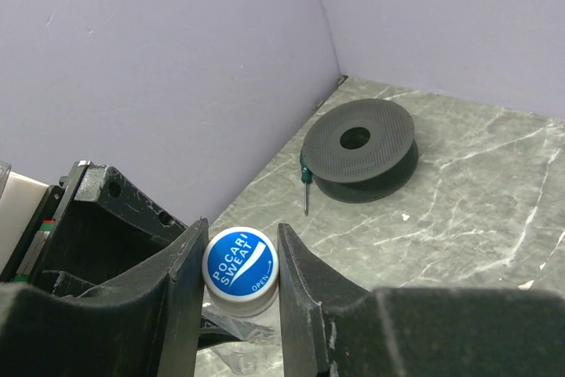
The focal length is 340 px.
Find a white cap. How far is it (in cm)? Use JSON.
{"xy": [241, 262], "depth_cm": 12.5}
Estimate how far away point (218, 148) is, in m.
0.70
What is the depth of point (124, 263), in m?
0.18
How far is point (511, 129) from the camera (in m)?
0.56
